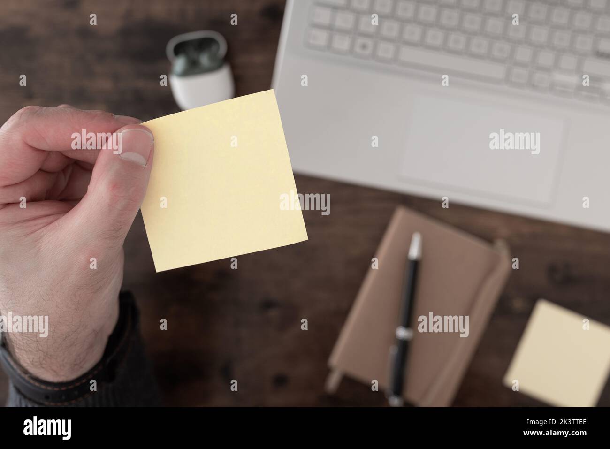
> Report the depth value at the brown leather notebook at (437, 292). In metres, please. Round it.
About 0.46 m.
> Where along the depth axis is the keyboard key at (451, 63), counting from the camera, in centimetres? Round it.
About 43 cm.
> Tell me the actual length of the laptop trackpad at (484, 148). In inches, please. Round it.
About 5 in.
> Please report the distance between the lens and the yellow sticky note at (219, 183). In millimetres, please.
About 321 mm.
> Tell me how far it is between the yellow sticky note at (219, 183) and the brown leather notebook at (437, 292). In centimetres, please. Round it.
About 22 cm.
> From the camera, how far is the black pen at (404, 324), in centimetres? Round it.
About 45 cm.
